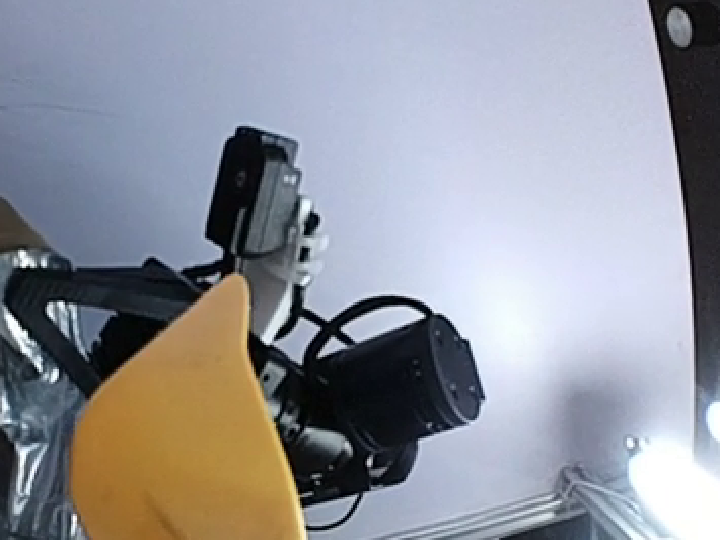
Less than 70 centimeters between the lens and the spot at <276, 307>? yes
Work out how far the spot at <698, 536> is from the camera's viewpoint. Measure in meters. Looking through the camera, the spot at <698, 536> is about 0.583 meters away.
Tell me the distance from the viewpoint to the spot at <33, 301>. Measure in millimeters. In this image, the depth of the spot at <33, 301> is roughly 238 millimeters.
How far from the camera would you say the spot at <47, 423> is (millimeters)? From where the picture was taken, the spot at <47, 423> is about 265 millimeters away.
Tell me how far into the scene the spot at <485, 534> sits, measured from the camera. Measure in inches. Seen from the camera, the spot at <485, 534> lies at a depth of 33.0 inches.
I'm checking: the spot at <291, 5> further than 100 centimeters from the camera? no
